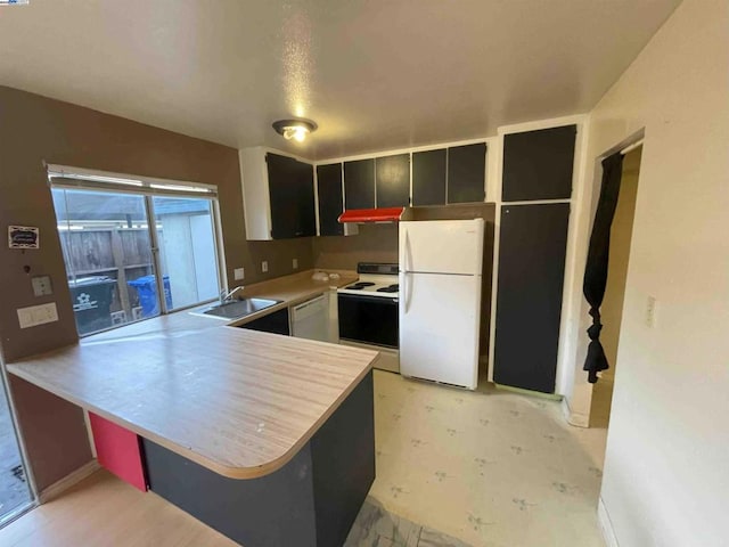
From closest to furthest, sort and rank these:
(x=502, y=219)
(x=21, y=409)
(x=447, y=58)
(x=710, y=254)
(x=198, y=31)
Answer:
(x=710, y=254), (x=198, y=31), (x=447, y=58), (x=21, y=409), (x=502, y=219)

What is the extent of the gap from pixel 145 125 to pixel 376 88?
1.70 meters

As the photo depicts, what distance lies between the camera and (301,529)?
3.96 feet

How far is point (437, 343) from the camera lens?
9.05 feet

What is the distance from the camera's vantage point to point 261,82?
155 cm

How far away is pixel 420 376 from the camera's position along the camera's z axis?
288cm

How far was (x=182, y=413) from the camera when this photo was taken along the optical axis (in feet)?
3.58

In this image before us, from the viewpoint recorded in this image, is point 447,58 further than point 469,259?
No

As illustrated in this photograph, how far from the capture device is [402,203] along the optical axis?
9.98ft

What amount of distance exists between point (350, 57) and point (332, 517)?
2041 millimetres

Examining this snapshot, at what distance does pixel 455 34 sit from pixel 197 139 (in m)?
2.20

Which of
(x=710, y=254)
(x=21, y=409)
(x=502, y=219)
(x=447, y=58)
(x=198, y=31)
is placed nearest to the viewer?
(x=710, y=254)

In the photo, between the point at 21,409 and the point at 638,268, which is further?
the point at 21,409

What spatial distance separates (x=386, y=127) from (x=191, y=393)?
7.08 feet

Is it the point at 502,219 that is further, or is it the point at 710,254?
the point at 502,219

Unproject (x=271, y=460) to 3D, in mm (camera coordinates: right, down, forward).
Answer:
(-265, 535, 850)

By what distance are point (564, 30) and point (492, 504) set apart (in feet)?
7.53

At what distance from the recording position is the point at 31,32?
1.12 m

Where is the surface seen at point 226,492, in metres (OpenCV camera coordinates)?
(-0.65, 1.02, 1.39)

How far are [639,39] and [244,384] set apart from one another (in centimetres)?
223

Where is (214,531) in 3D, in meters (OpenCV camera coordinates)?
(-0.76, 1.31, 1.51)

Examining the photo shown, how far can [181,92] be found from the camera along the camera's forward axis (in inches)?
65.5

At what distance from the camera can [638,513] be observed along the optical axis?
1.19 m
